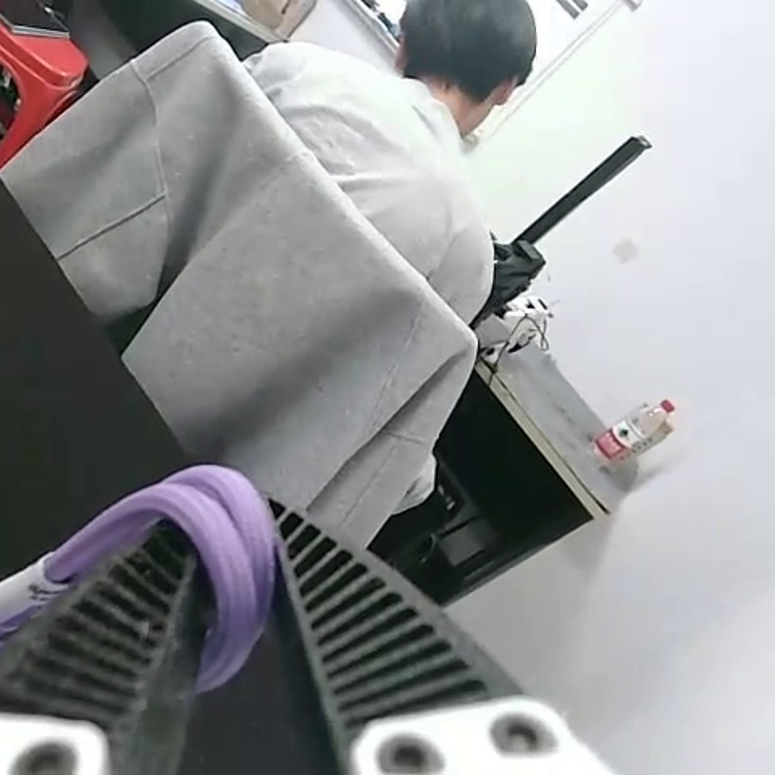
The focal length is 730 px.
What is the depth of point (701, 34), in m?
1.985
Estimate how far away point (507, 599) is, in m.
1.958
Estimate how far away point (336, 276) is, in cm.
73.0
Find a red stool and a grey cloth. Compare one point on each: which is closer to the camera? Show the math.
Red stool: pixel (47, 68), depth ~ 174.4 cm
Grey cloth: pixel (301, 359), depth ~ 77.3 cm
Compare the depths: 77.3 < 174.4
Answer: grey cloth
